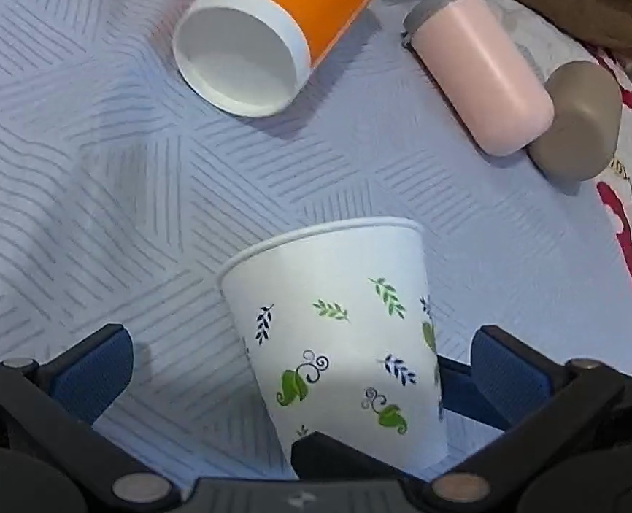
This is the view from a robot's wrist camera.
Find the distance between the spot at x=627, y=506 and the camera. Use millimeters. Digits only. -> 55
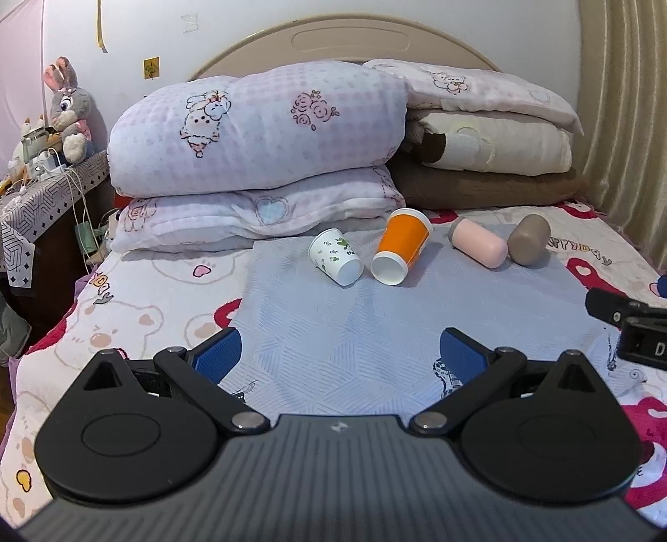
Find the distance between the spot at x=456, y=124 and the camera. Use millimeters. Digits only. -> 654
